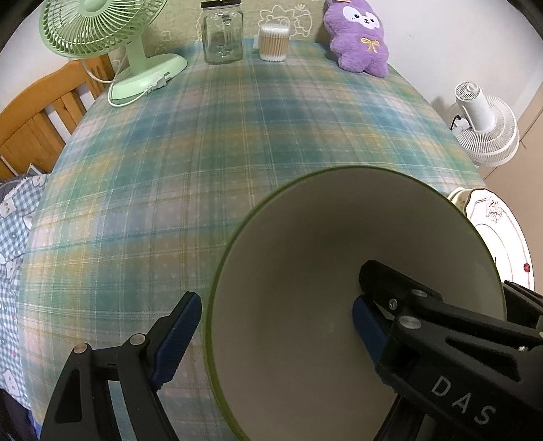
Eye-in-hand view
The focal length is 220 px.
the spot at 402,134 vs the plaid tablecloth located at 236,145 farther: spot at 402,134
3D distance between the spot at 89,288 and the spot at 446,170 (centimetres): 44.3
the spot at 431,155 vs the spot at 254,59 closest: spot at 431,155
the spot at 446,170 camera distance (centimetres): 23.5
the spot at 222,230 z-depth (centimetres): 17.6
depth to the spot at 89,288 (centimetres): 14.2
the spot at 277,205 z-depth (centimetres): 7.8
